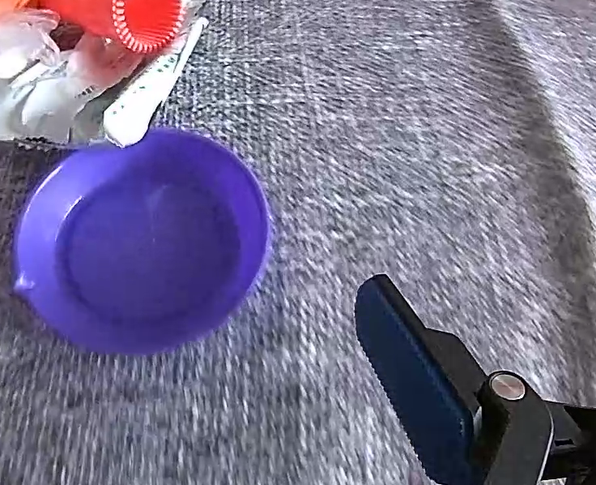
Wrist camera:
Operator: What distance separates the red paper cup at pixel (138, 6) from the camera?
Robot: 16.0 cm
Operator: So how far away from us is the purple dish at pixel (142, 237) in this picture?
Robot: 15.5 cm
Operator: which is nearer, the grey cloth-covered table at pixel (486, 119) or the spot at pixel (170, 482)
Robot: the spot at pixel (170, 482)
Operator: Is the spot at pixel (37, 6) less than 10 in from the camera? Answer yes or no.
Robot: yes
